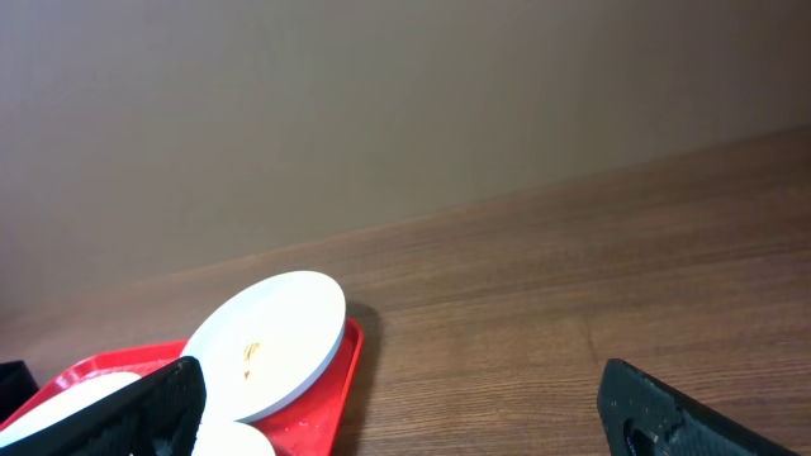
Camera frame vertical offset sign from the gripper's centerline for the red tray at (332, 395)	down
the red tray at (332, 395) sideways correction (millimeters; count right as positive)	-60
